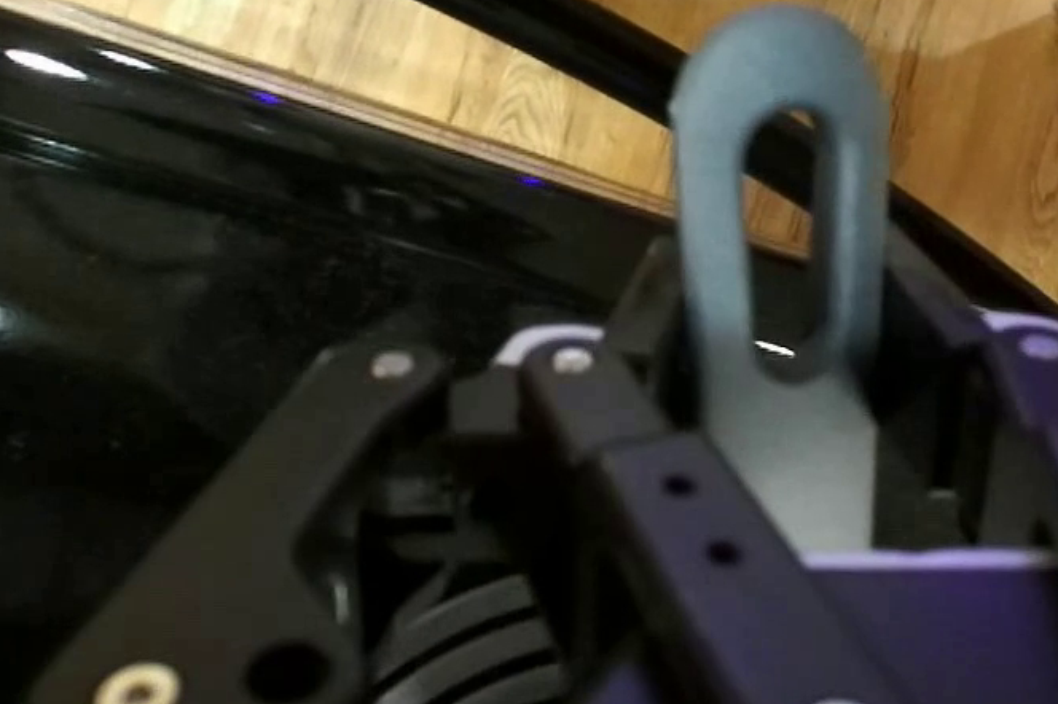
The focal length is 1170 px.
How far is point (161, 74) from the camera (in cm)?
24.8
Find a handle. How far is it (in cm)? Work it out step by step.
Pixel: (789, 464)
Edges: (682, 279), (883, 279)
Apparent size = 883 - 682 = 201 px
True size ~ 2.7 cm
Depth = focal length * true size / apparent size = 1170 * 2.7 / 201 = 15.7 cm
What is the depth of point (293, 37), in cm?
115.1
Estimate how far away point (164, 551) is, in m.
0.095
